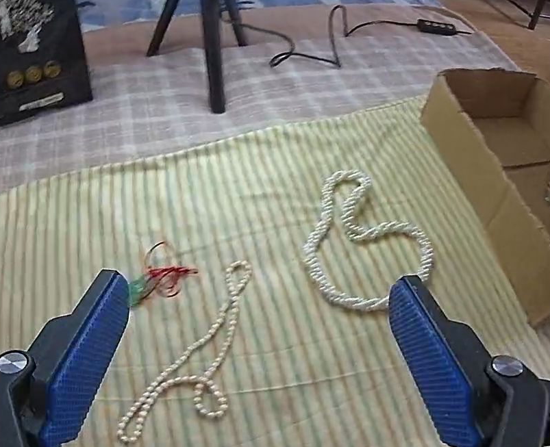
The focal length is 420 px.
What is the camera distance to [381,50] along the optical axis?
515mm

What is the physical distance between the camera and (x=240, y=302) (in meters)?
0.286

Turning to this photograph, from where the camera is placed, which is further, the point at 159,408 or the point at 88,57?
the point at 88,57

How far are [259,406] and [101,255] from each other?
154 mm

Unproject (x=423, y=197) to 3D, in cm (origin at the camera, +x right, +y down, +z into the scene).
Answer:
(13.2, -2.1, 35.8)

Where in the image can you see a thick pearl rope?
(354, 235)

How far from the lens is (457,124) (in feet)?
1.150

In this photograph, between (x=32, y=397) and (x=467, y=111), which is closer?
(x=32, y=397)

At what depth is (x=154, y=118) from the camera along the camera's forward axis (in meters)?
0.390

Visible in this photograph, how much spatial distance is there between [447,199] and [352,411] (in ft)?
0.687

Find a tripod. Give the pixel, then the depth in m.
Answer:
[209, 9], 0.366 m

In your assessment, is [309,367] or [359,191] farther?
[359,191]

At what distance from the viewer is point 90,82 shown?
0.416m

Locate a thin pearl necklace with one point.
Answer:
(184, 363)

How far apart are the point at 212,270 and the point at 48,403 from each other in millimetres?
232

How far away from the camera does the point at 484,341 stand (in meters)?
0.280

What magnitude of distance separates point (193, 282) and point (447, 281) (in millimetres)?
191

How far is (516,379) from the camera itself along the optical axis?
71mm

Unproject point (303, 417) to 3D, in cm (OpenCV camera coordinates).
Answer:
(1.8, 12.1, 24.2)

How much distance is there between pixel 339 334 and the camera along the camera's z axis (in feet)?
0.911
